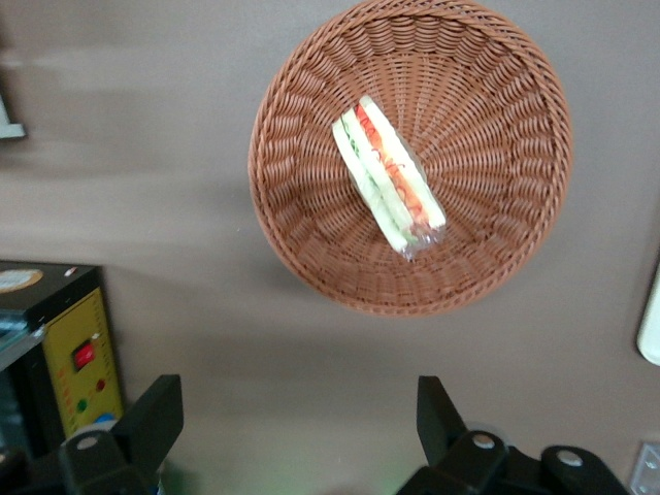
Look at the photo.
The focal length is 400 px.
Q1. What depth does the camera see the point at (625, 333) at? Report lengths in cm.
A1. About 47.1 centimetres.

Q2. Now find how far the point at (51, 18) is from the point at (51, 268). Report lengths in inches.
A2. About 10.3 inches.

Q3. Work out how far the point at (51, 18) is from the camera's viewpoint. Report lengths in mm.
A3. About 390 millimetres.

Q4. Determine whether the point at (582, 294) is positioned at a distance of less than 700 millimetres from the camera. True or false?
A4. True.

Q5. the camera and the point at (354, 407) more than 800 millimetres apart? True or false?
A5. False.

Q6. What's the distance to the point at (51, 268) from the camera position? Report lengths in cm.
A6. About 45.7 centimetres.

